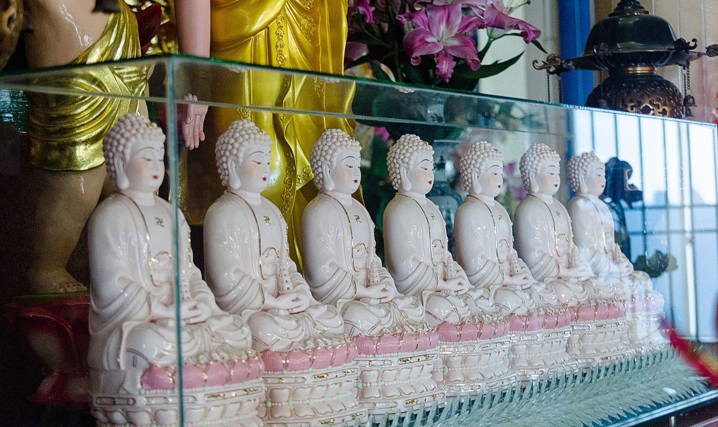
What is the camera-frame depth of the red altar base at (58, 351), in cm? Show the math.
Edge pixels: (65, 292), (66, 409)
Physical size parallel to the image plane ≈ 23.0 cm
Size in the image = √((66 - 65)² + (409 - 292)²) = 117 px
Focal length ≈ 810 px
Distance = focal length · physical size / size in the image = 810 · 23.0 / 117 = 159.2 cm
